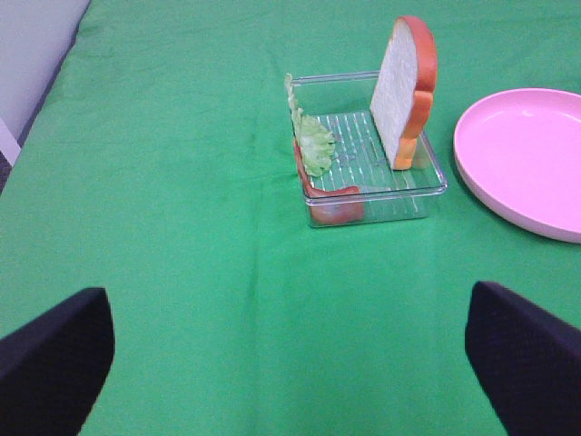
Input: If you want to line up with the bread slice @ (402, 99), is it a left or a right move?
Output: right
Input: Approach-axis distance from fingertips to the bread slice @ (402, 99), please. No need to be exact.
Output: 34cm
